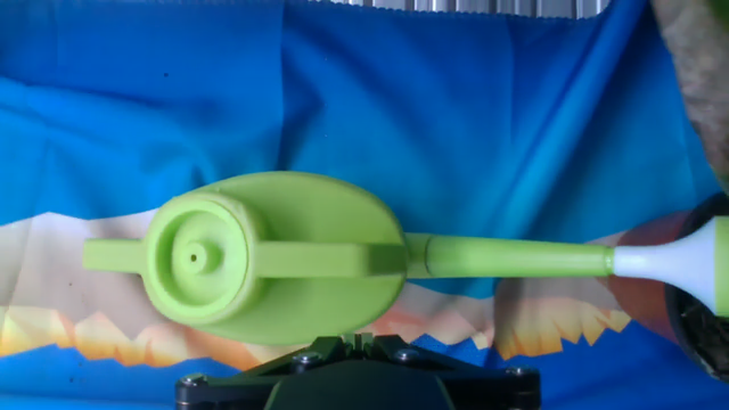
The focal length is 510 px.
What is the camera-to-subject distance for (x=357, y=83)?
396mm

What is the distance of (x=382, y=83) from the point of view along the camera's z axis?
0.396 m

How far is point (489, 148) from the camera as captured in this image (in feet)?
1.288

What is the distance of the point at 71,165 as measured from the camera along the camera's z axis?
39.0cm

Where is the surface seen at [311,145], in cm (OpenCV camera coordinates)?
(-4.3, -4.2, 39.4)

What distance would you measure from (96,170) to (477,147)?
0.289 m

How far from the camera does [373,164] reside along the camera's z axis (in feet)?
1.284

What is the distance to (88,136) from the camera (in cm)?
38.7

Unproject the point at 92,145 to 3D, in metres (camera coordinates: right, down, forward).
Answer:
(-0.206, -0.041, 0.388)

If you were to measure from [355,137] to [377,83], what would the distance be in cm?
4.5

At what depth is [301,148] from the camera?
0.393 meters

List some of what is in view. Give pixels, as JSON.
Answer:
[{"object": "can", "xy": [273, 273]}]

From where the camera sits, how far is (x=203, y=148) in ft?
1.255

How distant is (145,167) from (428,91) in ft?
0.730

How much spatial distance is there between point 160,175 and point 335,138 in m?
0.135
